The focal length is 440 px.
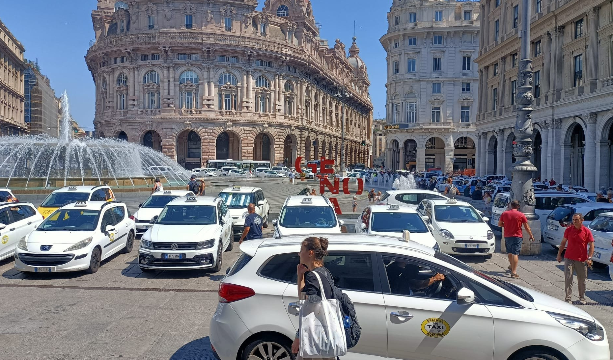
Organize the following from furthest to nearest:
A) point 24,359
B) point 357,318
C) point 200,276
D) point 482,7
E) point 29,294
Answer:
point 482,7 > point 200,276 > point 29,294 > point 24,359 > point 357,318

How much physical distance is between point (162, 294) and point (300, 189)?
29547mm

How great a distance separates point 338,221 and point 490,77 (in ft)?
121

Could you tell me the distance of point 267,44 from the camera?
59.4 metres

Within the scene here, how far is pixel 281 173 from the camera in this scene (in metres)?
53.2

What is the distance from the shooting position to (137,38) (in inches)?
2223

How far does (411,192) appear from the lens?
56.3 feet

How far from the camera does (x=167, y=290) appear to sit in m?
8.72

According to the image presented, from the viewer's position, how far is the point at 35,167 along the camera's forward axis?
1007 inches

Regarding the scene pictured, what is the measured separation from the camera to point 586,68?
2767cm

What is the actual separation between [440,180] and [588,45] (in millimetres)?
14292

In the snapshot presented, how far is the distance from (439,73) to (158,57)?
1477 inches

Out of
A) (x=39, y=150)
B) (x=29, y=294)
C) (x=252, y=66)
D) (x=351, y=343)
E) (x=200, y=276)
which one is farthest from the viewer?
(x=252, y=66)

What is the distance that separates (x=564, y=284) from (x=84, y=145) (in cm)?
2572

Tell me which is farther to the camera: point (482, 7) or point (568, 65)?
point (482, 7)

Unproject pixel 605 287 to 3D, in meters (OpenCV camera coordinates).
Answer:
(6.27, 2.26, 9.39)

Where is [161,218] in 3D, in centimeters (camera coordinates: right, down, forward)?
(-364, 98, 1108)

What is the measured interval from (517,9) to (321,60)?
44978 mm

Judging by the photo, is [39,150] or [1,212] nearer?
[1,212]

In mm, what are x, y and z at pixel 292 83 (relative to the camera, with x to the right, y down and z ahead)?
(-1974, -14098, 64439)

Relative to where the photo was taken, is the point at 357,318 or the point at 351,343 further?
the point at 357,318

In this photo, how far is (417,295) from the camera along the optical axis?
4.64 meters

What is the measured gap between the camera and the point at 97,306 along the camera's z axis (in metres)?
7.57
